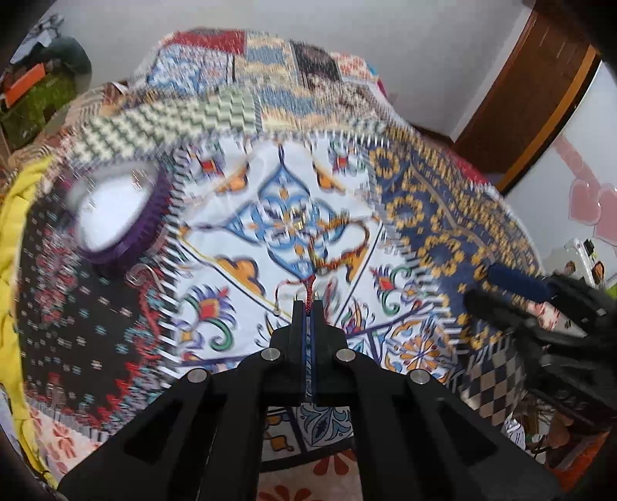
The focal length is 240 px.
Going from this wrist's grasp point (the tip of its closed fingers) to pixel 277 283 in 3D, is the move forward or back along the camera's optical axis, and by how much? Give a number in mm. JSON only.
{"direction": "forward", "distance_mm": 34}

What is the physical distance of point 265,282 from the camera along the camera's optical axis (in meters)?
0.16

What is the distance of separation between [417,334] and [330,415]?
0.09 meters

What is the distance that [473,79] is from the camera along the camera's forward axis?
1253mm

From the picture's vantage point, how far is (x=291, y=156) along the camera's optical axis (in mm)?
216

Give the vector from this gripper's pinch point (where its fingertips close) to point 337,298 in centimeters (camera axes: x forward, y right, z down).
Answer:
(3.9, 2.1, 0.2)

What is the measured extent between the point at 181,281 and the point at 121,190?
3.95 inches

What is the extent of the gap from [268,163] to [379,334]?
0.17m

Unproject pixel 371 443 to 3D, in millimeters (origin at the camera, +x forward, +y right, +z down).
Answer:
(40, 15, 46)

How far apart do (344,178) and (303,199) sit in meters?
0.06

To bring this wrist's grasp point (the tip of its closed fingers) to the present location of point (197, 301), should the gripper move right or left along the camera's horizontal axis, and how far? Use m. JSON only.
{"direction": "left", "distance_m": 0.073}

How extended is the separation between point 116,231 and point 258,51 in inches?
26.01

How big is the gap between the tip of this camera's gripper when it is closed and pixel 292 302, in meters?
0.03

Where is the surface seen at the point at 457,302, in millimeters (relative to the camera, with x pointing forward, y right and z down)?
(160, 120, 44)

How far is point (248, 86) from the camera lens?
402mm

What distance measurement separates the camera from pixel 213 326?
0.13 m

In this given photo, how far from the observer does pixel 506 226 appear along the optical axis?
0.637ft

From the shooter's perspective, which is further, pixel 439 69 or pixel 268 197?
pixel 439 69

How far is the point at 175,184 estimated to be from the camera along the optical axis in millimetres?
193

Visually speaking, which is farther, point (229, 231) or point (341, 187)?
point (341, 187)

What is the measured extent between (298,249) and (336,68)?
681mm

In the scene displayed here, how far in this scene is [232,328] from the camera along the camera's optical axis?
138 mm

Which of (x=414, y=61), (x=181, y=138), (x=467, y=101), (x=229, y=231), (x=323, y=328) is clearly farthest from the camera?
(x=467, y=101)

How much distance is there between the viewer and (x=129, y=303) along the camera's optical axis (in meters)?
0.12

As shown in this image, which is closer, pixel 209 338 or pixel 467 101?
pixel 209 338

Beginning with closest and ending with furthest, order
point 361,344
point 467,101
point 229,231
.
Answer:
point 361,344 < point 229,231 < point 467,101

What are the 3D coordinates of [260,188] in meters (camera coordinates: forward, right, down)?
(0.203, -0.043, -0.053)
